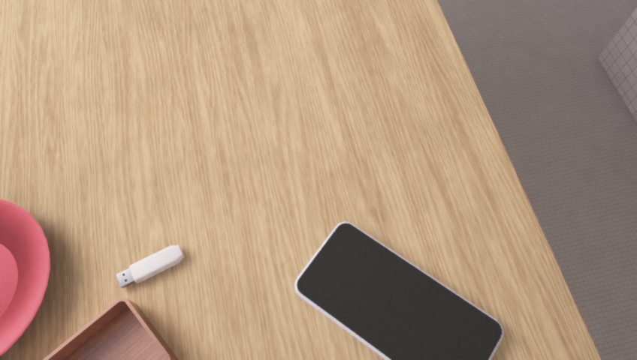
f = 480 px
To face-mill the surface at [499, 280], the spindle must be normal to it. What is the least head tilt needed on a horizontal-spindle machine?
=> 90 degrees
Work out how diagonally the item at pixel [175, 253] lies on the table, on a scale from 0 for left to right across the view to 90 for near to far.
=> 28 degrees
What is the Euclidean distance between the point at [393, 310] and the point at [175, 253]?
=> 0.180 m
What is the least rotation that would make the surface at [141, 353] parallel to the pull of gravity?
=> 90 degrees
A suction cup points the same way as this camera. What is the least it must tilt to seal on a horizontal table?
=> 25 degrees
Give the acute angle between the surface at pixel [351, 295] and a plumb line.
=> 90 degrees
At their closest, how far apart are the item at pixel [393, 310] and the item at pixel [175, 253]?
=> 0.095 m
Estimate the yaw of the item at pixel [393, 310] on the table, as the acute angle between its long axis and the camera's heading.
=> 52 degrees
